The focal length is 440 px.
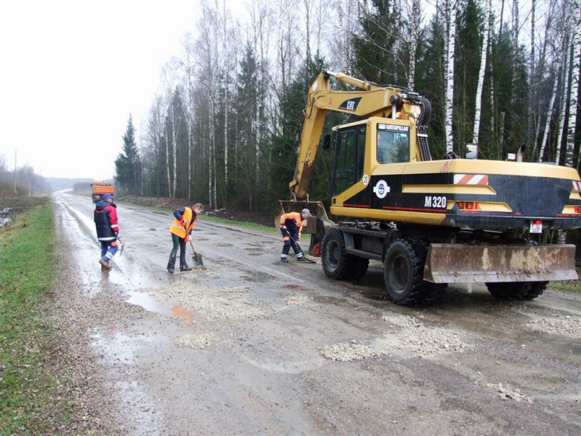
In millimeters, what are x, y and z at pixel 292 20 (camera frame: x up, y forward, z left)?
(11958, 26703, -120)

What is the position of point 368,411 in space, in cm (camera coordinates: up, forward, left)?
(-164, 374, -66)

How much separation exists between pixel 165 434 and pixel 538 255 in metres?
5.95

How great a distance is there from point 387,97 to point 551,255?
3.96m

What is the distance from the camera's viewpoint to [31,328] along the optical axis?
5.69m

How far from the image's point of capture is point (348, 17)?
23.6 m

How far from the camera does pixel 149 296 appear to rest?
764 centimetres

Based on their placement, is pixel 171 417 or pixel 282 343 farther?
pixel 282 343

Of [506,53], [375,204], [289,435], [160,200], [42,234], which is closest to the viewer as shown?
[289,435]

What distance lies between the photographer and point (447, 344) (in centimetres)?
530

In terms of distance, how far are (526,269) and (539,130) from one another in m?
14.9

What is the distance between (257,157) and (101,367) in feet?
82.4

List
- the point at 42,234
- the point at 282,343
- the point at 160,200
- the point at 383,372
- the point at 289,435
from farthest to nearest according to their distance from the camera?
1. the point at 160,200
2. the point at 42,234
3. the point at 282,343
4. the point at 383,372
5. the point at 289,435

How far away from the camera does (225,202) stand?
3425cm

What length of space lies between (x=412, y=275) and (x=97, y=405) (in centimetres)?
474

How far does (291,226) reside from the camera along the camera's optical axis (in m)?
11.6

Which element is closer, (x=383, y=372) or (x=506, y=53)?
(x=383, y=372)

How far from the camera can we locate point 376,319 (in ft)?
20.7

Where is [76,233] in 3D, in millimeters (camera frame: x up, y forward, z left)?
(-621, 18172, 8817)

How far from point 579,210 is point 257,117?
25.3m

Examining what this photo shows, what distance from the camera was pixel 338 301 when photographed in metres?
7.35

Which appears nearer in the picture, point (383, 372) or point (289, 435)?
point (289, 435)

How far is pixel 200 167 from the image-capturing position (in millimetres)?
43531
